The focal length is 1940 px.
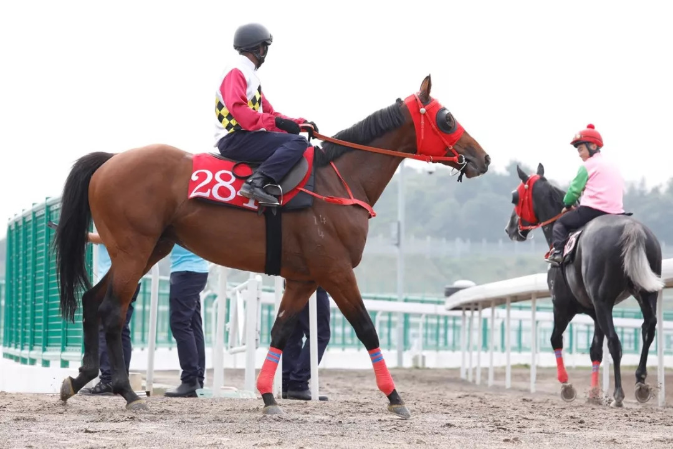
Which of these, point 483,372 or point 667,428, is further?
point 483,372

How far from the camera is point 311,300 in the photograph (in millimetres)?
17281

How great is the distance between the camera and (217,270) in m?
29.2

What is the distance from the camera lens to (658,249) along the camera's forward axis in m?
18.5

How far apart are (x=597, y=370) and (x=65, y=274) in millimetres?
8373

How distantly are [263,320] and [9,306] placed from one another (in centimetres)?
1836

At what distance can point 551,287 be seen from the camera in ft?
71.1

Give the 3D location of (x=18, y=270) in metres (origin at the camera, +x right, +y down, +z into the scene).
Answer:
(-4.50, 0.65, 27.53)

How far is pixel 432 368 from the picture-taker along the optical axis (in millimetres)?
47094

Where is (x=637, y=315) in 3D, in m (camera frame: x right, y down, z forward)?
(8.76, 2.64, 56.62)

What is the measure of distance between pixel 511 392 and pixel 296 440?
1609 centimetres

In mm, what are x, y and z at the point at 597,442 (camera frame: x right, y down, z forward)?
(1491, 1243, 11094)

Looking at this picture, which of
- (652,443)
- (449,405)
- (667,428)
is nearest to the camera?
(652,443)

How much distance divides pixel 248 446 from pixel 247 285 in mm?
9400

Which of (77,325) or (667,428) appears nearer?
(667,428)

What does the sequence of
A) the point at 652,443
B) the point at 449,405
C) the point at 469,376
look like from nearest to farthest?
the point at 652,443 < the point at 449,405 < the point at 469,376

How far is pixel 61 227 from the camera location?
46.9 feet

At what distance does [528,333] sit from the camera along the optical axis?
55.5 meters

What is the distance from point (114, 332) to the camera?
13.7 m

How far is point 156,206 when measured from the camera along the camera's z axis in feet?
44.4

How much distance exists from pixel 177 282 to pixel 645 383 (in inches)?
178

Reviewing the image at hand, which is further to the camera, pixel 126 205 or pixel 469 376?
pixel 469 376

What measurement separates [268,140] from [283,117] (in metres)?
0.41
